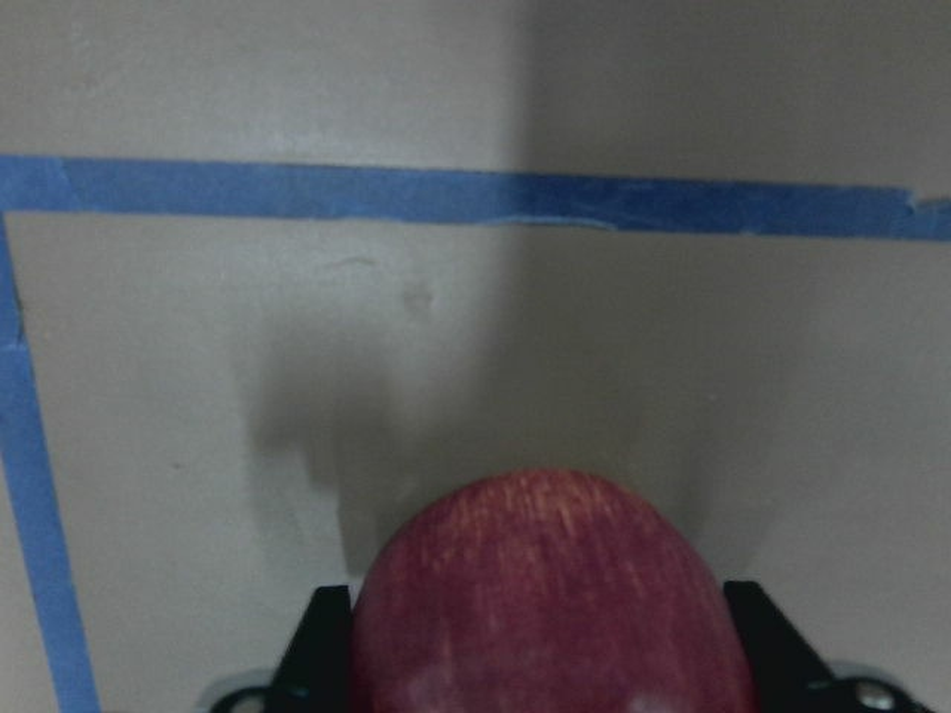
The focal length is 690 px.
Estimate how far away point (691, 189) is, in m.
0.14
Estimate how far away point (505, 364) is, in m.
0.15
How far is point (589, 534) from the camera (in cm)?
13.7
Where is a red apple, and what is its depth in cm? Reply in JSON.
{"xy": [540, 593], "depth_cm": 12.3}
